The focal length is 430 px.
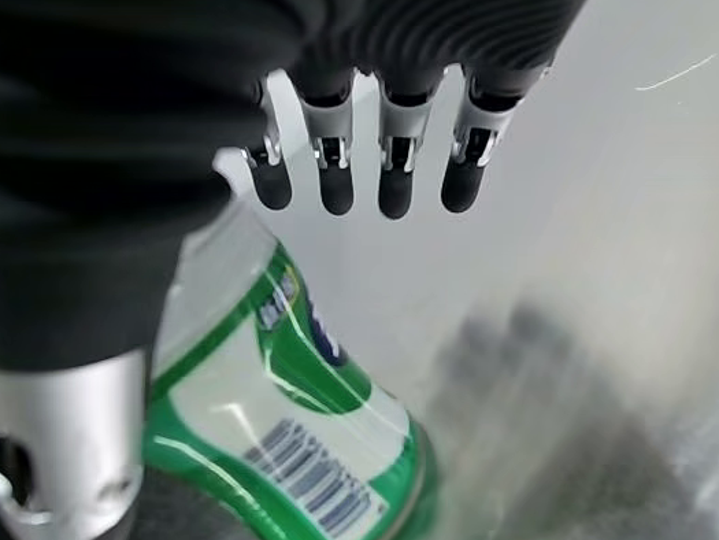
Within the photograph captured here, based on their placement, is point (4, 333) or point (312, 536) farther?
point (312, 536)

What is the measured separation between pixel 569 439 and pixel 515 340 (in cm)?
4.1

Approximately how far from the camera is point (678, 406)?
15.3 centimetres

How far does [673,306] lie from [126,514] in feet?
0.613

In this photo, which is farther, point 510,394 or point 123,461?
point 510,394

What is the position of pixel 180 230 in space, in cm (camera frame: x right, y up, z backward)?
(-2.2, 0.5, -5.4)

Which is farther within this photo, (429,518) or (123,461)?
(429,518)

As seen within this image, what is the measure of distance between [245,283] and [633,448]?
0.151m

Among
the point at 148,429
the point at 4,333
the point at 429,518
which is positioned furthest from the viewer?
the point at 429,518

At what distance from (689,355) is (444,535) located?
11.3 cm

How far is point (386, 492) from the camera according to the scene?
0.100 metres

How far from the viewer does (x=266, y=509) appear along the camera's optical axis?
90 mm

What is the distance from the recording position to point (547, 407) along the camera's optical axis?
6.55 inches

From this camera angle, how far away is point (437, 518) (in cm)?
16.3

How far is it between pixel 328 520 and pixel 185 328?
0.053m

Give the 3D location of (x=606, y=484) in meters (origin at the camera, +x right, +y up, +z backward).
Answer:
(0.088, -0.076, -0.151)

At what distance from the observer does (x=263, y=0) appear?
0.156 feet

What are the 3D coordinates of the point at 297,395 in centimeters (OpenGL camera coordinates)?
(-1.3, -2.7, -9.2)

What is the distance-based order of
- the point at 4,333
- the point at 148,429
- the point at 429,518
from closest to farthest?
1. the point at 4,333
2. the point at 148,429
3. the point at 429,518

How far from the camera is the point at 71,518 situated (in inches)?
2.74

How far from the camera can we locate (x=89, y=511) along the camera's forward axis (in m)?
0.070

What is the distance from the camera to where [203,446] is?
3.29 inches

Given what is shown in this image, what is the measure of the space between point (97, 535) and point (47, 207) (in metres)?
0.061
